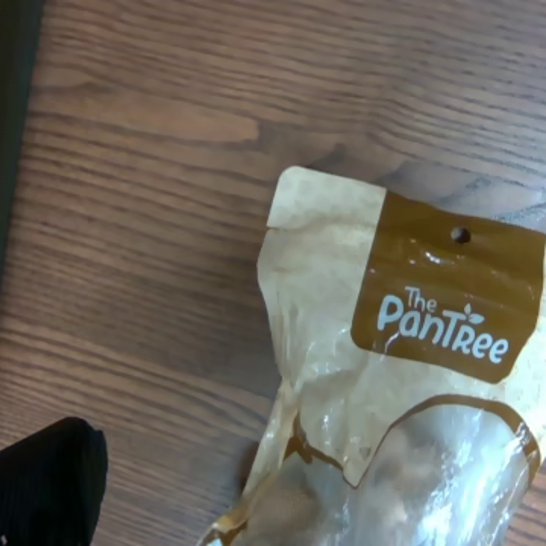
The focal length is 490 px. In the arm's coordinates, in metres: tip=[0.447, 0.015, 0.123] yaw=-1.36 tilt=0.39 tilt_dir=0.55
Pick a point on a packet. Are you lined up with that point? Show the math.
Packet: at (449, 316)
Spot straight below the gripper: (360, 345)
Gap right in the picture ~ 0.032 m
Gap up in the picture ~ 0.011 m
Picture right, in the arm's axes = (cos(yaw), sin(yaw)) = (cos(-1.36), sin(-1.36)) = (0.209, -0.978)
Picture up, in the arm's axes = (-sin(yaw), cos(yaw)) = (0.978, 0.209)
Move = gap right * picture right + gap up * picture up = 0.032 * (0.209, -0.978) + 0.011 * (0.978, 0.209) = (0.017, -0.029) m
New position = tip + move = (0.447, 0.015) + (0.017, -0.029) = (0.464, -0.014) m
Distance to move = sqrt(0.017**2 + (-0.029)**2) = 0.034 m
Lined up (within 0.02 m)? 0.034 >= 0.02, so no
